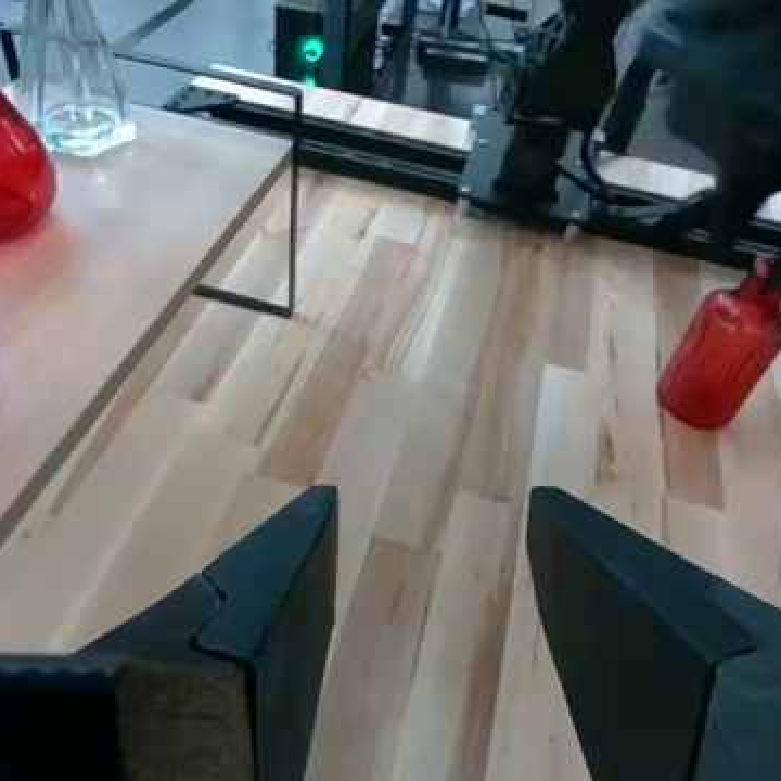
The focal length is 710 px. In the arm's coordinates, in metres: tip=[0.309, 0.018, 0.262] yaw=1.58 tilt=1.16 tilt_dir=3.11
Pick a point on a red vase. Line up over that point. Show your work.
Red vase: pixel (738, 328)
Going straight down, the gripper lands: below the picture
Error right in the picture ≈ 0.243 m
Error up in the picture ≈ 0.301 m
Picture right, in the arm's axes = (cos(yaw), sin(yaw)) = (cos(1.58), sin(1.58)) = (-0.009, 1.000)
Picture up, in the arm's axes = (-sin(yaw), cos(yaw)) = (-1.000, -0.009)
Move = error right · picture right + error up · picture up = 0.243 · (-0.009, 1.000) + 0.301 · (-1.000, -0.009) = (-0.303, 0.240) m
New position = tip + move = (0.309, 0.018) + (-0.303, 0.240) = (0.006, 0.258) m
Length of the move = √((-0.303)² + 0.240²) = 0.387 m
Lined up before the move (within 0.02 m)? 0.387 ≥ 0.02, so no
